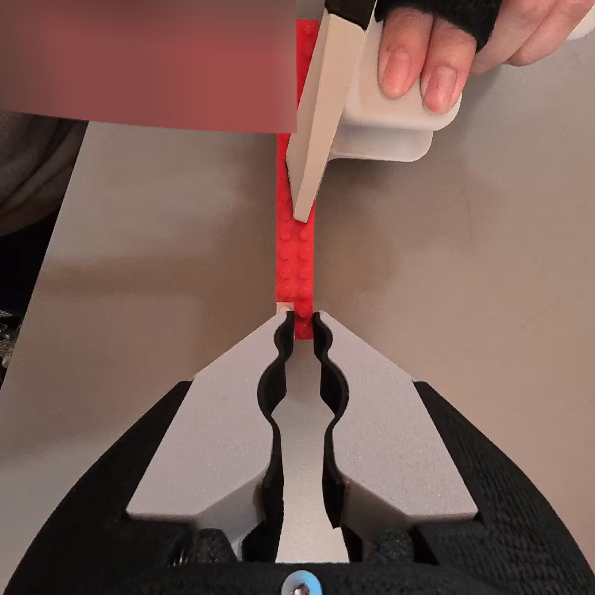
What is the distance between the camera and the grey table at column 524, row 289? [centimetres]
I'd estimate 22 centimetres.

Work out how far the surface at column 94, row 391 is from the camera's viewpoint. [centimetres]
Maybe 22 centimetres.

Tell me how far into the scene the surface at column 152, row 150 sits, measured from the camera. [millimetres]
About 233 millimetres.

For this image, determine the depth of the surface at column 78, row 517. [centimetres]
Estimated at 6 centimetres.

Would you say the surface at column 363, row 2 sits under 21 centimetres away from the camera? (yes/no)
Yes

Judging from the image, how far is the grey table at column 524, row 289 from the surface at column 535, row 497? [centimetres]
About 19 centimetres apart.

